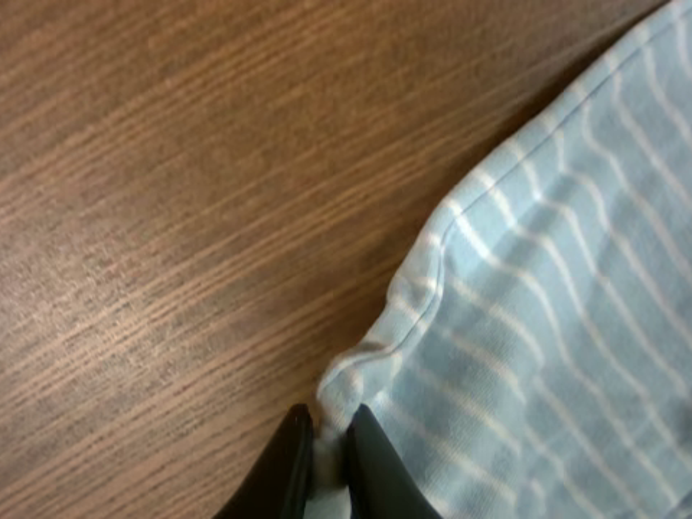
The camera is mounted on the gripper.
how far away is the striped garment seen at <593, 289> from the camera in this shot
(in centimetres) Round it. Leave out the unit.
12
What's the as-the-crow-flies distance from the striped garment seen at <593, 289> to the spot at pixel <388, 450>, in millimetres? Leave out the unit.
81
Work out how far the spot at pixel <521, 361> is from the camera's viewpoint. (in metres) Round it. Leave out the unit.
0.12
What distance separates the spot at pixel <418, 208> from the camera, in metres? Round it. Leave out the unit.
0.12
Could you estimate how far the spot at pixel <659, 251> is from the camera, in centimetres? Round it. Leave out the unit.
12
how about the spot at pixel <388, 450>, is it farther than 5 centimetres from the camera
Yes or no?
yes
